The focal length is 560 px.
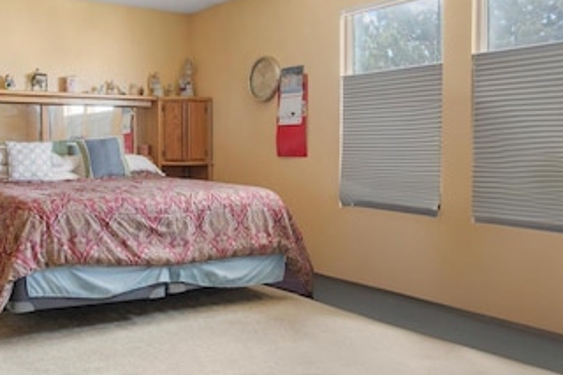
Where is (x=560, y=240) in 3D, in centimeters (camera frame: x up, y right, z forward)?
(-28, 154, 362)

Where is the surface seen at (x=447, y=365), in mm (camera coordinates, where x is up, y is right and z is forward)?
(-876, 795, 3100)

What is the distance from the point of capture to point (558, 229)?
3621 millimetres

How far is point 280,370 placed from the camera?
286cm

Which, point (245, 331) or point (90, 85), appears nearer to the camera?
point (245, 331)

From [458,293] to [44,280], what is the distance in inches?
106

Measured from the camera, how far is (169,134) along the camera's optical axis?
233 inches

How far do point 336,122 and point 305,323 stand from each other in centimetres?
185

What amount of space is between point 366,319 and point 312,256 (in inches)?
51.8

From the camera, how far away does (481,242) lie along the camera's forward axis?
397 cm

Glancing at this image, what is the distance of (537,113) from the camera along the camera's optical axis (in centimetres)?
365

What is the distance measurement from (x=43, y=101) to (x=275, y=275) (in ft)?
9.45

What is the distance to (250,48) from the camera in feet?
18.4

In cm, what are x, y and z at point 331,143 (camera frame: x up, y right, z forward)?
(38, 39, 489)

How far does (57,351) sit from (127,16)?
13.4 feet

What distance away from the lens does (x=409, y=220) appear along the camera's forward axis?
4.37 m

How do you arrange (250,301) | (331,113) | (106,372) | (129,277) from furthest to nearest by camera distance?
(331,113)
(250,301)
(129,277)
(106,372)

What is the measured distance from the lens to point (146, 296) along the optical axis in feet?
11.4

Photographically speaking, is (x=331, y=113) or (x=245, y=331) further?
(x=331, y=113)

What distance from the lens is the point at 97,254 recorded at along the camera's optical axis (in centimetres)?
317

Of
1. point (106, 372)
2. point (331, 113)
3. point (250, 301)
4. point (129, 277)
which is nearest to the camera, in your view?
point (106, 372)

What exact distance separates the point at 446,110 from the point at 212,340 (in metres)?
2.22
